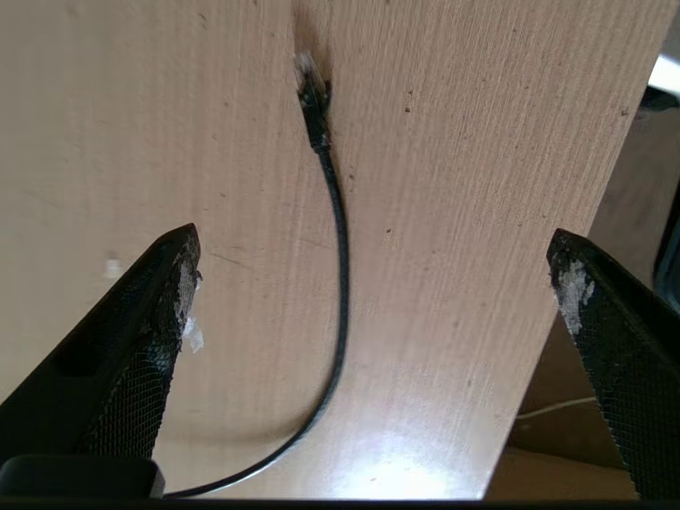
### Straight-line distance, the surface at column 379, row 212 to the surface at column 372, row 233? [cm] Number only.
1.1

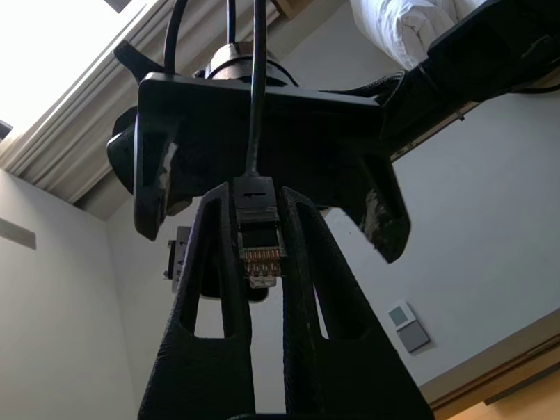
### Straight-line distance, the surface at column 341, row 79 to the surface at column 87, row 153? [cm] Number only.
148.9

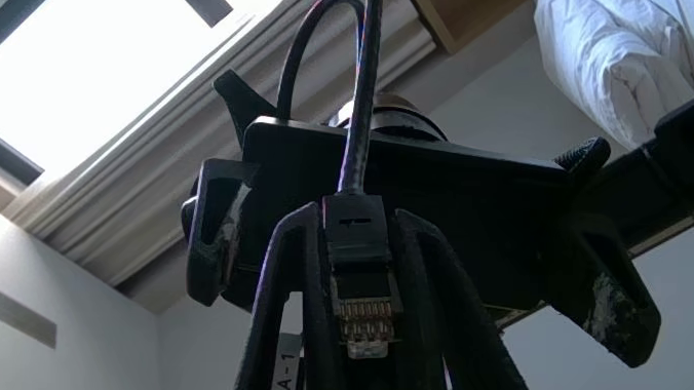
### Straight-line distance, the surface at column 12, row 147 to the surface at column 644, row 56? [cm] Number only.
223.9

